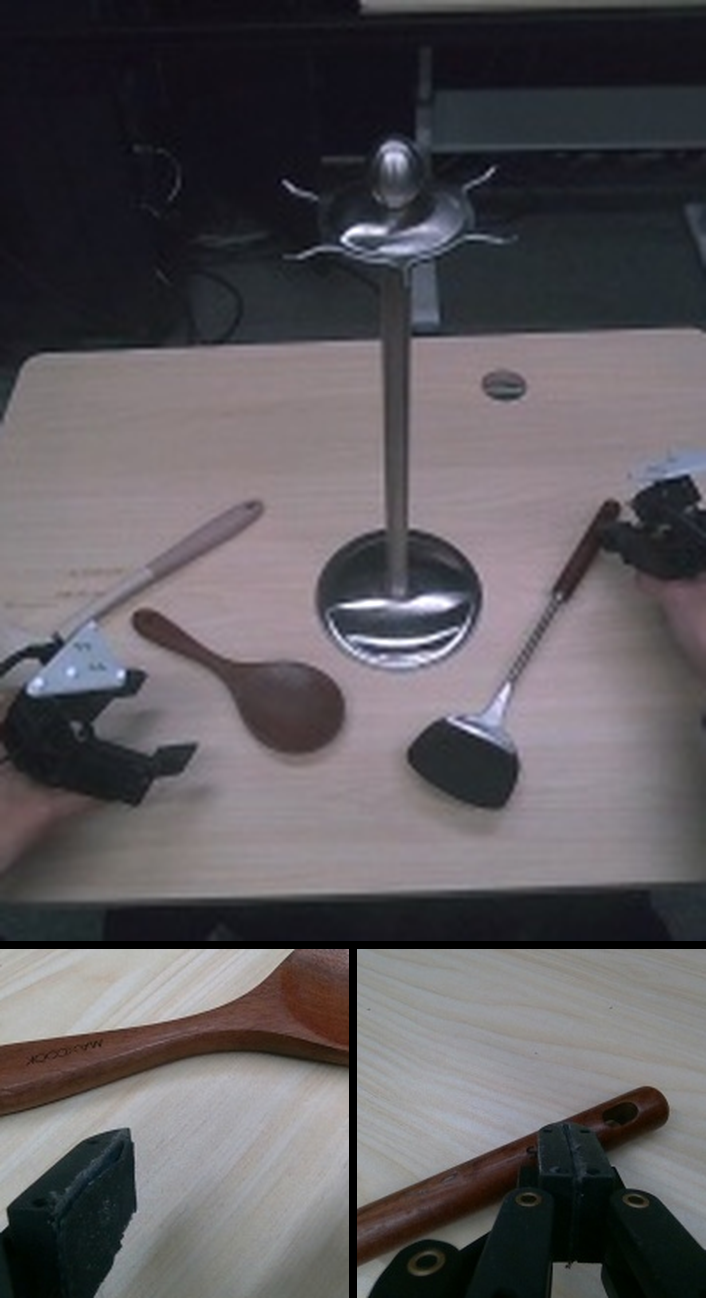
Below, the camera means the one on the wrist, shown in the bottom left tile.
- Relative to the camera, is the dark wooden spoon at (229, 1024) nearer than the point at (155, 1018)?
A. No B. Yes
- B.
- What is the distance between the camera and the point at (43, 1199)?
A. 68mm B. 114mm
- A.
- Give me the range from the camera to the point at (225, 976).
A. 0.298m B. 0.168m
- B.
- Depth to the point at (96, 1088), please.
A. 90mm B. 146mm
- B.
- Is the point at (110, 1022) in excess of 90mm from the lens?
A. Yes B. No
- A.
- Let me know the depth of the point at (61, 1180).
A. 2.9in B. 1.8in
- A.
